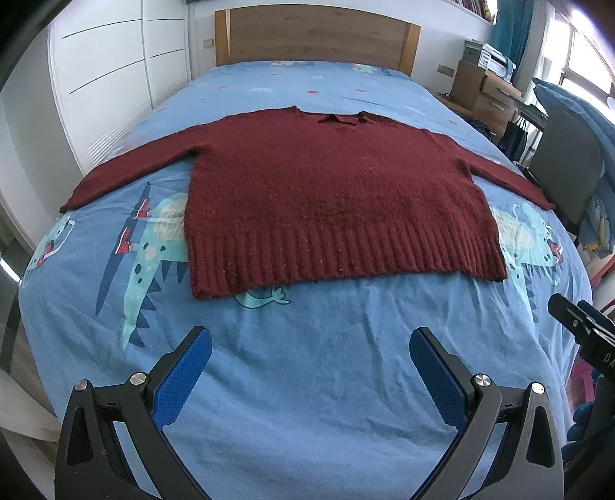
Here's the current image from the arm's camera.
pixel of the dark red sweater = 334,200
bed position in the image = 307,384
depth of the spot at pixel 282,319 = 0.217 m
